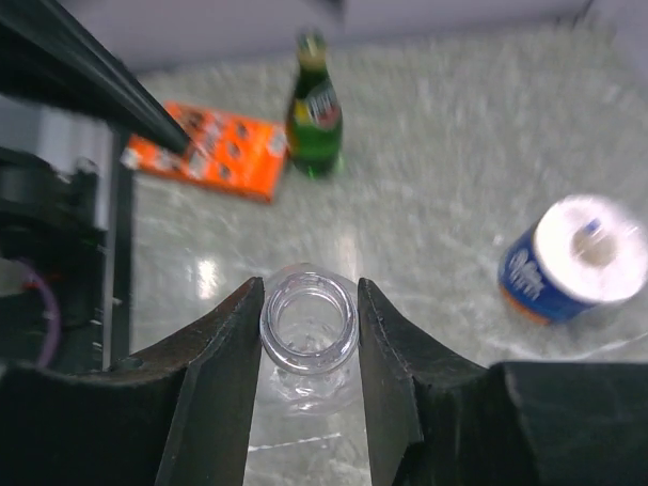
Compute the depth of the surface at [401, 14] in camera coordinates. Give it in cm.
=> The camera is 60.8 cm from the surface at [401, 14].
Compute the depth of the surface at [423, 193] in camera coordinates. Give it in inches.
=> 20.7 in or so.
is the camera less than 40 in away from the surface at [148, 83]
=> Yep
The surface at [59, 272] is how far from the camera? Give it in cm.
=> It's about 47.2 cm away.
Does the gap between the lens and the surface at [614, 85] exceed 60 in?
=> Nope
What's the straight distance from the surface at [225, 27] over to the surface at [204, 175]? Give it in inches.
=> Just about 9.1 in.
